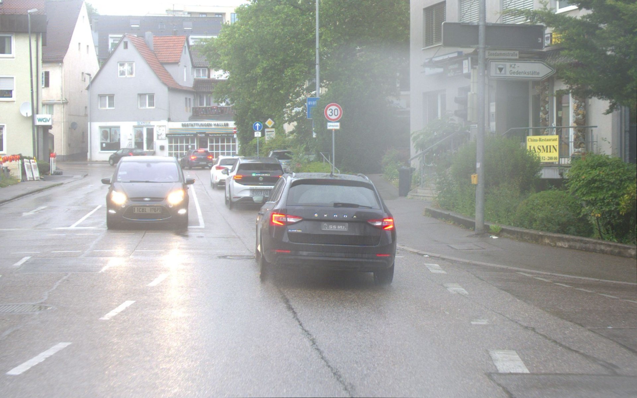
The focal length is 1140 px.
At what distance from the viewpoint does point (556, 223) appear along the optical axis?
871 inches

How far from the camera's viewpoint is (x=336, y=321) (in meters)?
11.7

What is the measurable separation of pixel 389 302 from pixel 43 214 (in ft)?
58.8

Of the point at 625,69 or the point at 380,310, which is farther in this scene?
the point at 625,69

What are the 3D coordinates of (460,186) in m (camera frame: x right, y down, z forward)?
(3.54, -0.20, 27.98)

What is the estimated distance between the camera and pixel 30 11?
71711 mm

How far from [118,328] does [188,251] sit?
27.8 ft

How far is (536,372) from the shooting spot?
906 cm

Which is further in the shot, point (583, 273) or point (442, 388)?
point (583, 273)

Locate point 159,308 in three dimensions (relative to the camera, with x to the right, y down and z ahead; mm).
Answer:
(-1666, 1196, 12063)

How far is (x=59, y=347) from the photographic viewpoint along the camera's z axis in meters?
9.55

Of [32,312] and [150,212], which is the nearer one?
[32,312]

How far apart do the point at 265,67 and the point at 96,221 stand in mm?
24925

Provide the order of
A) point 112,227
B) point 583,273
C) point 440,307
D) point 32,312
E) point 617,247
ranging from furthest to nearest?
point 112,227 → point 617,247 → point 583,273 → point 440,307 → point 32,312

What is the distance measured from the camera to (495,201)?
25762mm

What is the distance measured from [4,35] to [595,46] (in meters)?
56.2

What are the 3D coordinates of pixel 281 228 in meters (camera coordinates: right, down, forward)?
(-0.43, 0.40, 13.95)

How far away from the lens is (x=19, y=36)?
2847 inches

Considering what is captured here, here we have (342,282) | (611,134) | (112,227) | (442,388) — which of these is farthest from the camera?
(611,134)

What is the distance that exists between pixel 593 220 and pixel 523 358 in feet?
45.8

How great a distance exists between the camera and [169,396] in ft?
25.2

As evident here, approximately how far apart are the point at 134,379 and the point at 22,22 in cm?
6661

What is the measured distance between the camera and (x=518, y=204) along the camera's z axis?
2523 centimetres
